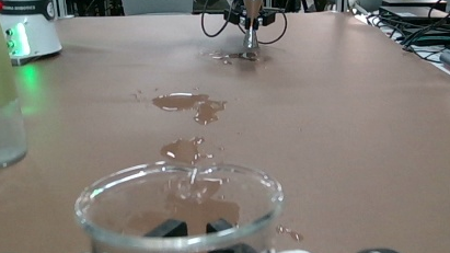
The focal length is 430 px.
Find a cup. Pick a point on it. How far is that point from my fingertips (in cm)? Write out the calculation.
Where the fingertips would meet: pixel (200, 227), depth ≈ 16.4 cm
Cup: pixel (165, 251), depth ≈ 10.3 cm
Forward = object depth − fingertip depth = 10.3 − 16.4 = -6.1 cm
Right of the fingertips ≈ -0.4 cm
Down from the fingertips ≈ -1.6 cm
Distance = √(forward² + right² + down²) = √((-6.1)² + (-0.4)² + (-1.6)²) = 6.3 cm
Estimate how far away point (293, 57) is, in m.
1.097
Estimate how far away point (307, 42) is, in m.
1.263
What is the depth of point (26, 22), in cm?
105.9
